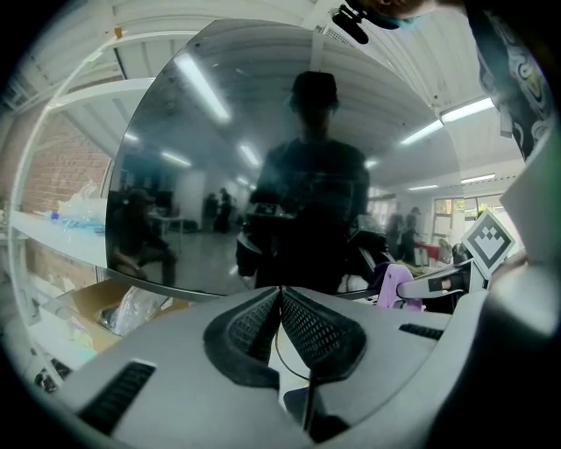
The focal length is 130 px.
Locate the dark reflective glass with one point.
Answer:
(289, 148)

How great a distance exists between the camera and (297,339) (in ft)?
0.253

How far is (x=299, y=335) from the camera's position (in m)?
0.077
